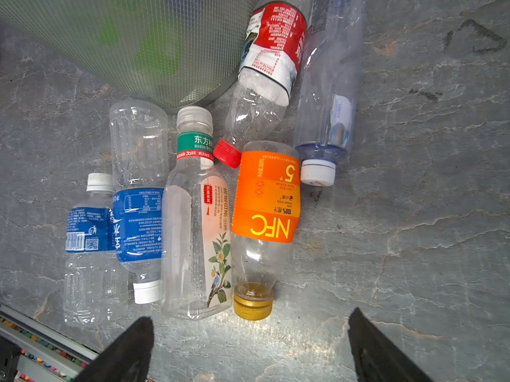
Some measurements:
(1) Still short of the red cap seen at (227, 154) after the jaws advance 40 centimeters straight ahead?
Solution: No.
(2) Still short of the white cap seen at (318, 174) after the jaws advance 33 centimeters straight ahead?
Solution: No.
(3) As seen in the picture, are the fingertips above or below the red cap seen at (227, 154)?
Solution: Below.
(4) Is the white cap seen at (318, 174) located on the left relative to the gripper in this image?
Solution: No.
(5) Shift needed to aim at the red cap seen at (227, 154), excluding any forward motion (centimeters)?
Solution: Left: 2.1 centimeters, then up: 1.5 centimeters.
